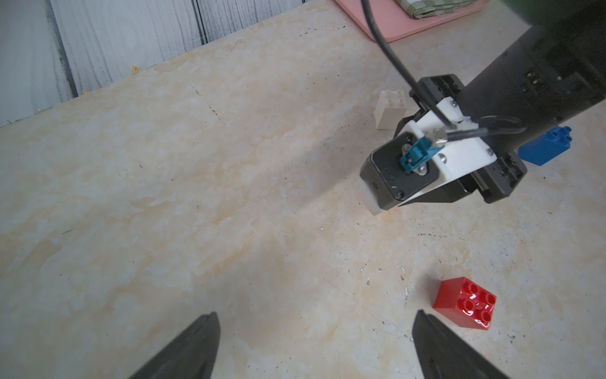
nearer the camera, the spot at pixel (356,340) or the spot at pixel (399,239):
The spot at pixel (356,340).
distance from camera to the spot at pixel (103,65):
33 centimetres.
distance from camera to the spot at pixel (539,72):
12 centimetres.
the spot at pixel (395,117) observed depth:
30 centimetres.
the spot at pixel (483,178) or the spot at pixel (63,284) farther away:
The spot at pixel (63,284).
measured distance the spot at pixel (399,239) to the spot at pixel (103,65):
50 centimetres.
